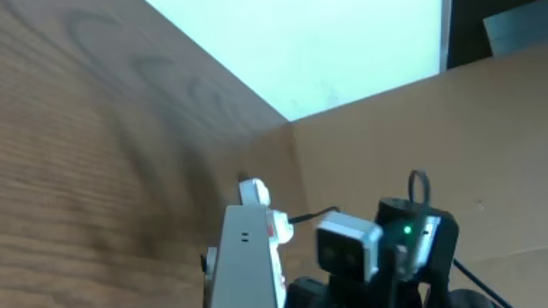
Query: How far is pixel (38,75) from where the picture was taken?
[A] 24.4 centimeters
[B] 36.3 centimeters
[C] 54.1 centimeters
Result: B
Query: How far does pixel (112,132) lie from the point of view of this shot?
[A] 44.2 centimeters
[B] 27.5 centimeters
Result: A
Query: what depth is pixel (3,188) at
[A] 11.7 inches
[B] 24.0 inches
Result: A
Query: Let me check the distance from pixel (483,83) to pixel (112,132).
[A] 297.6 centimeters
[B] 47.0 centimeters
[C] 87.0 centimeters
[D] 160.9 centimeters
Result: C
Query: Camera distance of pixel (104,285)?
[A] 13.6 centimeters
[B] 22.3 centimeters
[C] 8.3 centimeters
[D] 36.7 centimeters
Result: D
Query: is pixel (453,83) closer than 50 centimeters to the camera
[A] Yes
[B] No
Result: B
